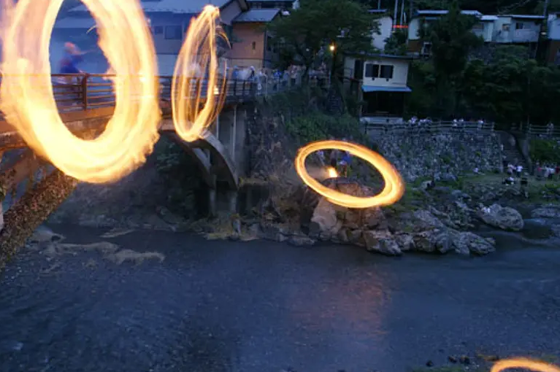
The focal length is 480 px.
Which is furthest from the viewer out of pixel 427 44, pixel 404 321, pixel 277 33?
pixel 427 44

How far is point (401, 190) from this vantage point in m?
28.1

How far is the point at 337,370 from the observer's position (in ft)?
43.2

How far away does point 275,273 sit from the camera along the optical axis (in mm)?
19533

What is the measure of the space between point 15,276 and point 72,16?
69.7 feet

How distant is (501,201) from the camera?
31328 mm

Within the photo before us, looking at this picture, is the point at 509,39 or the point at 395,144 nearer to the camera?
the point at 395,144

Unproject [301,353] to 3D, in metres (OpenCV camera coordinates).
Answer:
(0.57, 4.82, 13.89)

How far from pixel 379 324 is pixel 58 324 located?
33.2 ft

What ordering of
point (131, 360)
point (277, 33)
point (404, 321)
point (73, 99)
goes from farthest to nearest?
point (277, 33)
point (404, 321)
point (131, 360)
point (73, 99)

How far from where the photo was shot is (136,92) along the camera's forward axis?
1418cm

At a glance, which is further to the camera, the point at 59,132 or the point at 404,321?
the point at 404,321

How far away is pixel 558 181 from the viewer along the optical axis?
1361 inches

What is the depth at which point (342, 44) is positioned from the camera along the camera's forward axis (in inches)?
1307

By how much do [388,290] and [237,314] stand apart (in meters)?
6.05

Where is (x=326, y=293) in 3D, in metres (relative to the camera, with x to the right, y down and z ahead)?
(1.68, 3.99, 17.95)

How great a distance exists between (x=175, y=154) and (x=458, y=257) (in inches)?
610

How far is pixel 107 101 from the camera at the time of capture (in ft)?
42.6

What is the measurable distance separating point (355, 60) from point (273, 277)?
26568 mm

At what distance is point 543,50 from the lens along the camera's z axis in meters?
43.1

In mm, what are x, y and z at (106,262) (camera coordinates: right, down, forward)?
(-7186, 3152, 19275)

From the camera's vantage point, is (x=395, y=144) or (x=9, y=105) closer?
(x=9, y=105)

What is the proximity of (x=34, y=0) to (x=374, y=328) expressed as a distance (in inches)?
517
